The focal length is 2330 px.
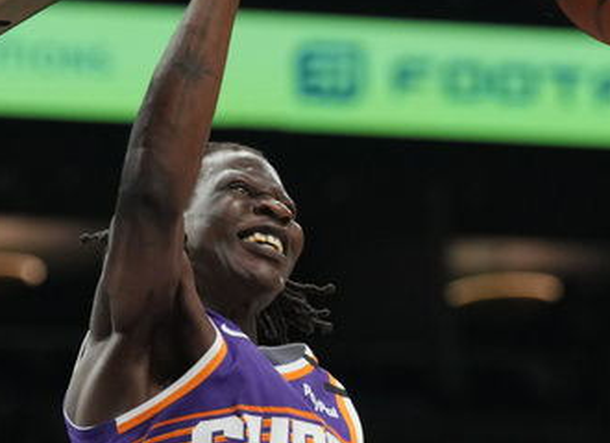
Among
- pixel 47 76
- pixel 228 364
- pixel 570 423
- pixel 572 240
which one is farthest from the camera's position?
pixel 572 240

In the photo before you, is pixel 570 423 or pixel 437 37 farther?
pixel 570 423

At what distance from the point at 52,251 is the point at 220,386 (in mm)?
16807

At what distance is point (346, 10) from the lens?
1377 centimetres

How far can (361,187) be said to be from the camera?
18684 millimetres

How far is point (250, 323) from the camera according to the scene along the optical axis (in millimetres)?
4447

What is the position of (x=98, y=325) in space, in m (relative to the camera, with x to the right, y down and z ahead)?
(-0.36, 0.18, 4.11)

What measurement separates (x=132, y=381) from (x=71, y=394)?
176mm

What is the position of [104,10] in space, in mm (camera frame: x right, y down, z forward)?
(-1134, -1198, 13200)

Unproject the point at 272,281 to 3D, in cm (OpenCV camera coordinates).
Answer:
(-6, 11, 437)

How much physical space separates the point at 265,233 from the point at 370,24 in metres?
9.50

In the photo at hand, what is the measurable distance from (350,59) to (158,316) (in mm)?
9812

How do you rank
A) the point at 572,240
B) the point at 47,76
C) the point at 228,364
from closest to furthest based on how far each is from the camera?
1. the point at 228,364
2. the point at 47,76
3. the point at 572,240

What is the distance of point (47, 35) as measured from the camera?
1319 cm

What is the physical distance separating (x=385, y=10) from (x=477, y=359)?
7.04m

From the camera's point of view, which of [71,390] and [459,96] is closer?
[71,390]

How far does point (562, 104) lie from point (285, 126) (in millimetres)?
1717

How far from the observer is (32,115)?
43.1 feet

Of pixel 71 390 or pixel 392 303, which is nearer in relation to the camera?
pixel 71 390

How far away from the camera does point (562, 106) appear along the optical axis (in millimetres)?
14028

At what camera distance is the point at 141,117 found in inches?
156

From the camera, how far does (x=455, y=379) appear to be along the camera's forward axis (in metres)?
19.3

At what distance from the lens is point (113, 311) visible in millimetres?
4014
